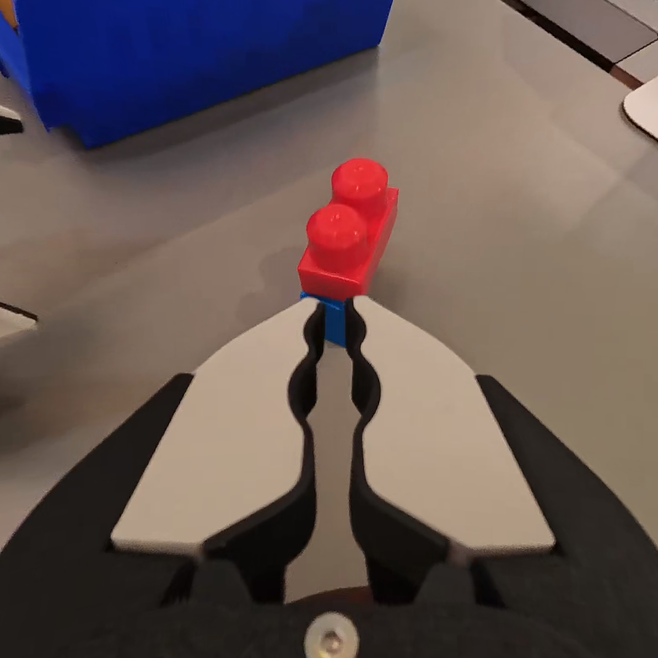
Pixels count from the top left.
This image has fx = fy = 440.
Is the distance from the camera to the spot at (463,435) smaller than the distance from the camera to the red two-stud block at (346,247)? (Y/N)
Y.
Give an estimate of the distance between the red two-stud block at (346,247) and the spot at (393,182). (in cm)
16
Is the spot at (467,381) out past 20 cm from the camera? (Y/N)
N.
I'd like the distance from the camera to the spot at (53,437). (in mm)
219
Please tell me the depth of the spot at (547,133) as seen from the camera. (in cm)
37
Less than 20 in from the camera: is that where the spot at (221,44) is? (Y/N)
Y.
